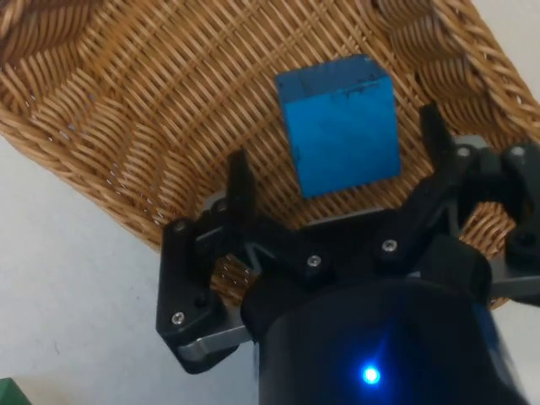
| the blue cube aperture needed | 4.8 centimeters |
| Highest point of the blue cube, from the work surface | 7.1 centimeters |
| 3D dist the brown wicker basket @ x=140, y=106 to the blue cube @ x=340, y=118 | 11.7 centimeters |
